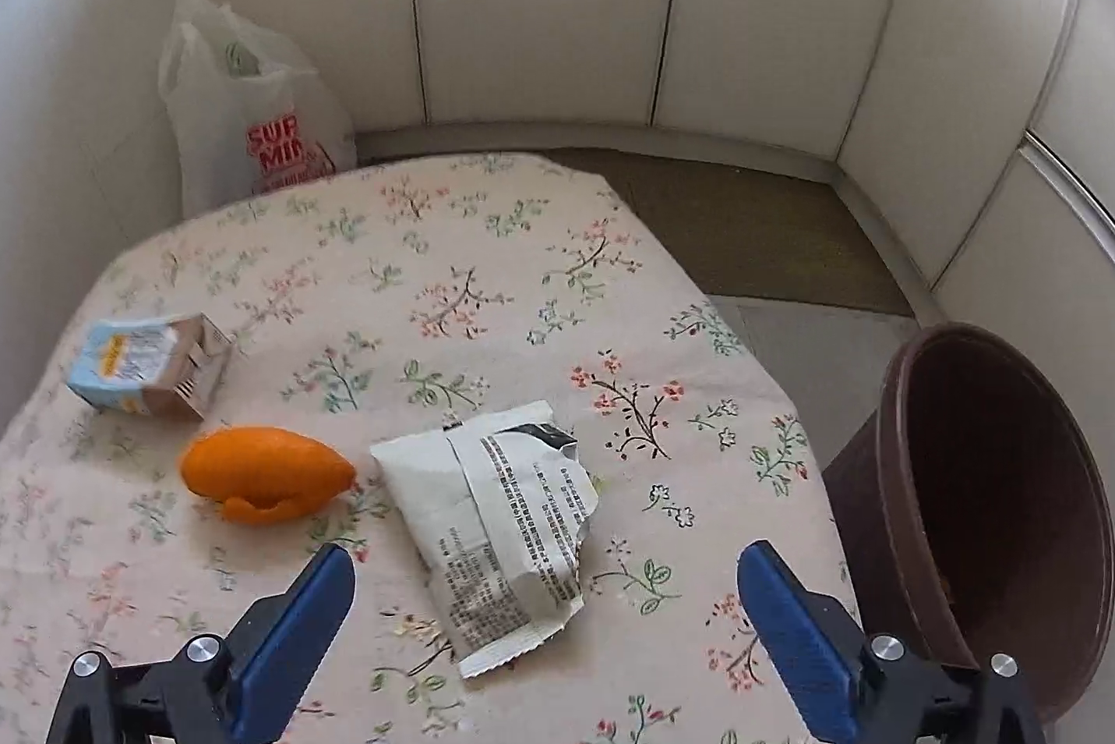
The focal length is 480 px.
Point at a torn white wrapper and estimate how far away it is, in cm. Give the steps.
Location: (494, 497)
Endpoints: (464, 423), (550, 635)
Apparent size = sqrt((550 - 464)^2 + (635 - 423)^2) = 229 px
Actual size ≈ 8.7 cm
Distance = focal length * actual size / apparent size = 480 * 8.7 / 229 = 18.2 cm
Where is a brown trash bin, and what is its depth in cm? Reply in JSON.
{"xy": [940, 500], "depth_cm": 33.0}
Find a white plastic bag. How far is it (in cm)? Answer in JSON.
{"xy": [256, 120], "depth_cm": 50.2}
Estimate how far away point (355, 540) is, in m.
0.185
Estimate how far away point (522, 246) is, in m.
0.284
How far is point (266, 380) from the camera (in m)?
0.227
